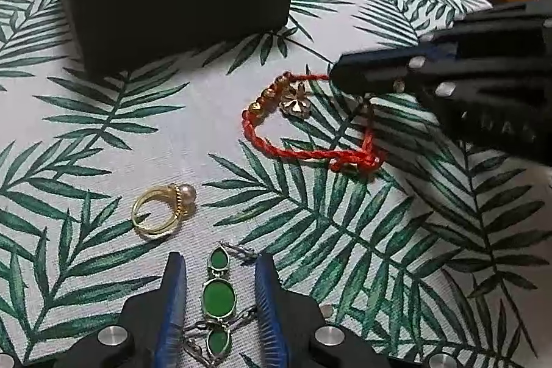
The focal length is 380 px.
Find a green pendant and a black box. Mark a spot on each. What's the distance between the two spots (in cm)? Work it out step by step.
Green pendant: at (216, 295), depth ≈ 12.4 cm
Black box: at (129, 19), depth ≈ 17.1 cm
Offset across the image ≈ 12.5 cm
Depth offset = 17.1 - 12.4 = 4.7 cm
Distance = sqrt(offset across the image^2 + depth offset^2) = sqrt(12.5^2 + 4.7^2) = 13.4 cm
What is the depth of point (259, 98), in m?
0.181
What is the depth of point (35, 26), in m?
0.228
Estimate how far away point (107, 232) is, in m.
0.139
